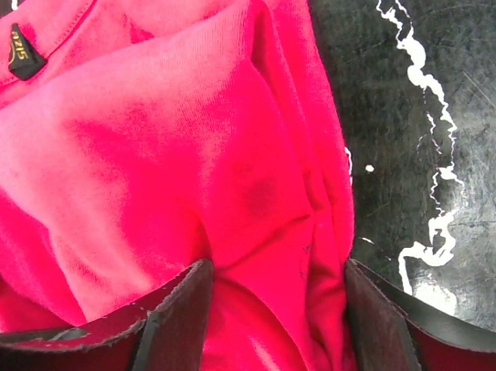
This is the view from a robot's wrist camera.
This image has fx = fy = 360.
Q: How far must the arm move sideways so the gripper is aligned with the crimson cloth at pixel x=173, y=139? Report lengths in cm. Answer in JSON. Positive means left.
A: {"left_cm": 3.7}
